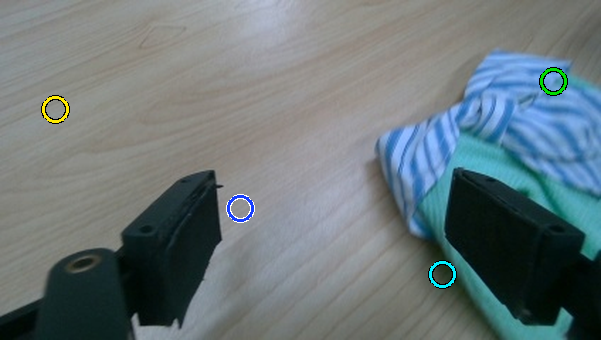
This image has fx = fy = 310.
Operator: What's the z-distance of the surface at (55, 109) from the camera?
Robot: about 6.5 inches
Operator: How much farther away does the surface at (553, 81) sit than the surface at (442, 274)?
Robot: about 1.3 inches
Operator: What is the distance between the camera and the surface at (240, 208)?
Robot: about 5.8 inches
